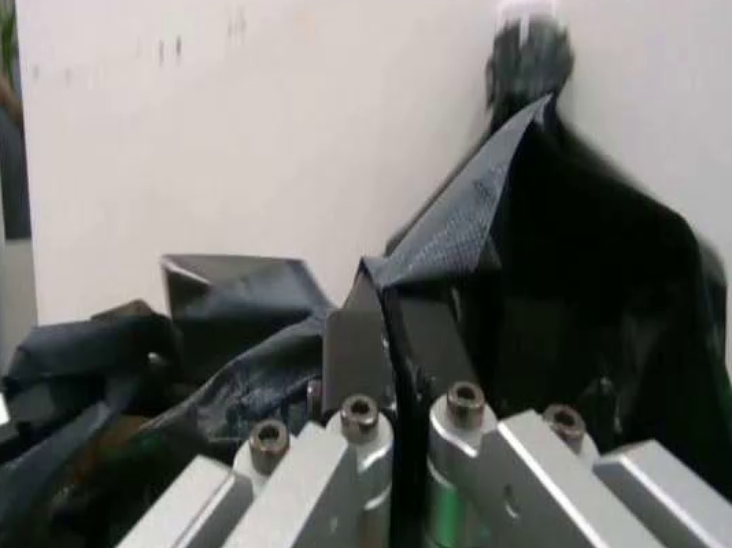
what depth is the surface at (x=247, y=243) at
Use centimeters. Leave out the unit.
55.1
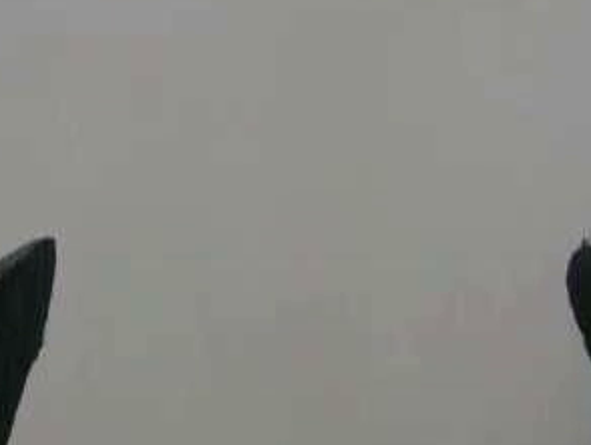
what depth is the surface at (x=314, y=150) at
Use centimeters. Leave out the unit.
41.6
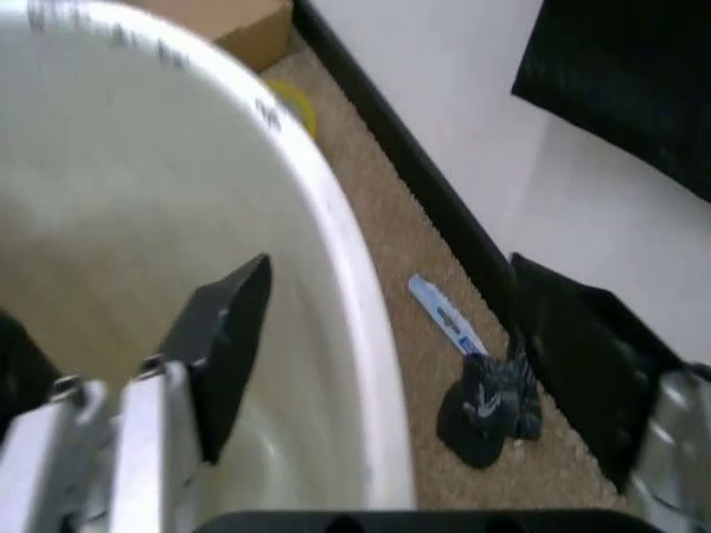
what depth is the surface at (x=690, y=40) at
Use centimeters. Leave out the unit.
17.7
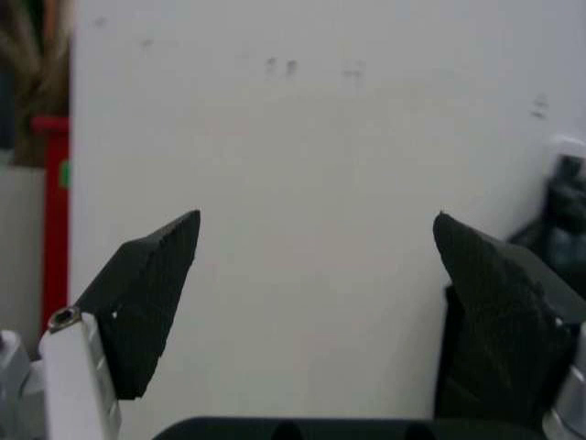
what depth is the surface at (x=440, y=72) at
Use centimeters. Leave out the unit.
43.3
